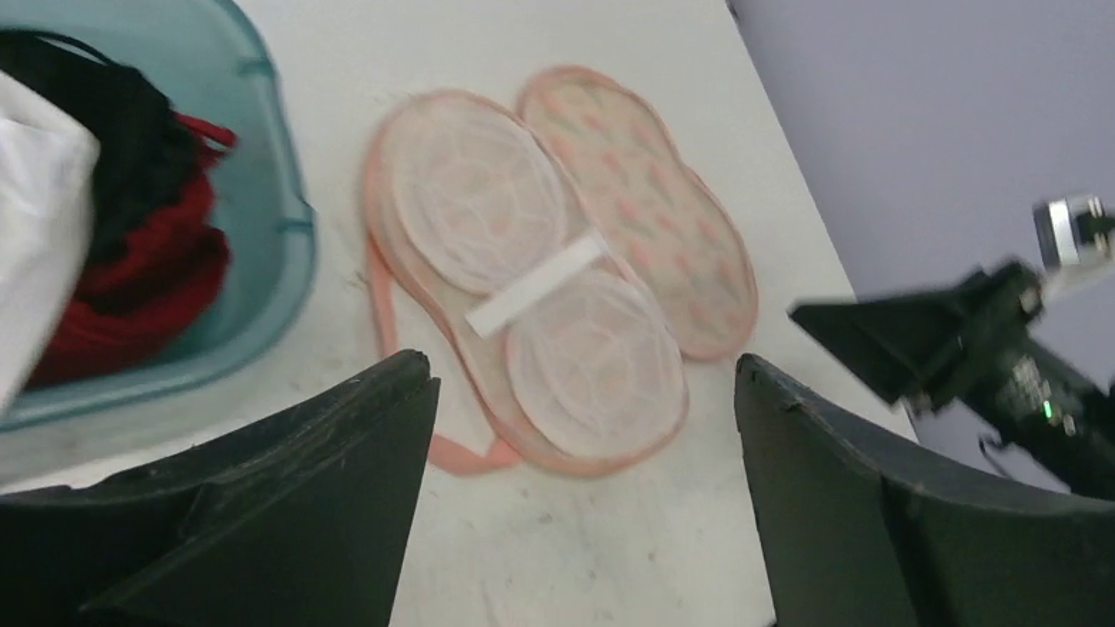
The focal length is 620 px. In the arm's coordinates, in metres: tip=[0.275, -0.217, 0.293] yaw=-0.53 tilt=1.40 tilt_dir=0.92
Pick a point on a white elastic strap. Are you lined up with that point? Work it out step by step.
White elastic strap: pixel (497, 312)
Going straight down, the gripper lands at: (316, 502)
Offset right in the image ≈ 0.096 m
Offset up in the image ≈ 0.145 m
Image right, in the arm's axes = (cos(yaw), sin(yaw)) = (cos(-0.53), sin(-0.53)) = (0.863, -0.506)
Image up, in the arm's axes = (-sin(yaw), cos(yaw)) = (0.506, 0.863)
Move = offset right × image right + offset up × image up = 0.096 × (0.863, -0.506) + 0.145 × (0.506, 0.863) = (0.156, 0.077) m
Goal = tip + move = (0.275, -0.217) + (0.156, 0.077) = (0.431, -0.140) m
Distance to move = √(0.156² + 0.077²) = 0.174 m
Lined up (within 0.02 m)? 0.174 ≥ 0.02, so no
